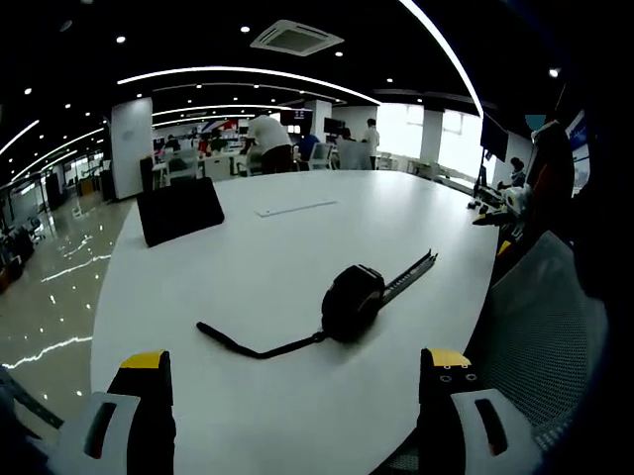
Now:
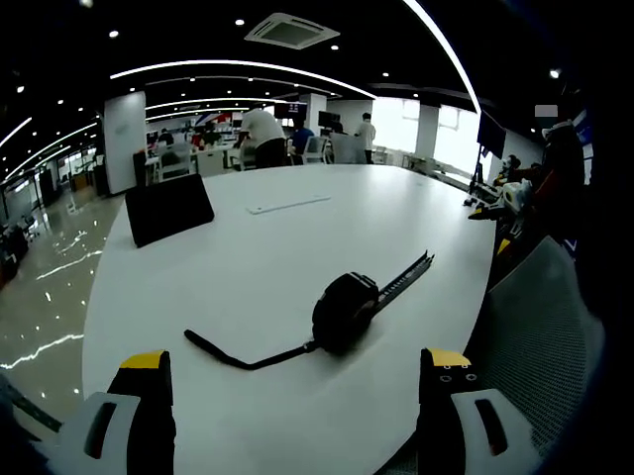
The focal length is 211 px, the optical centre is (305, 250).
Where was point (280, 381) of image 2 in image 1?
[289, 370]
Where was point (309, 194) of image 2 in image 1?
[316, 198]
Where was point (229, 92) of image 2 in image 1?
[235, 99]
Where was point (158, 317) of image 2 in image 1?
[169, 310]
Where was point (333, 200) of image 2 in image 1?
[339, 204]
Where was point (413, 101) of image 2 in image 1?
[417, 106]
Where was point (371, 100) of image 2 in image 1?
[376, 106]
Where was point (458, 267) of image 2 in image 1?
[461, 266]
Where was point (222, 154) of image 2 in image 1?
[228, 161]
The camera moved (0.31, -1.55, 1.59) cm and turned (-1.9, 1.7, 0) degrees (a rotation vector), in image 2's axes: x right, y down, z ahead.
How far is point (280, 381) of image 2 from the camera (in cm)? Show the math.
In image 1: (289, 370)
Lens distortion: too large to triangulate
Depth ~ 20.1 cm
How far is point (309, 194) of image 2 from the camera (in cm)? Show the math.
In image 1: (316, 198)
Lens distortion: small
With the camera's turn undone = (316, 198) rotated by (1.9, -1.7, 0) degrees = (310, 191)
Disparity in y = 191 - 194 = -3 px, too small to triangulate
Depth ~ 74.1 cm
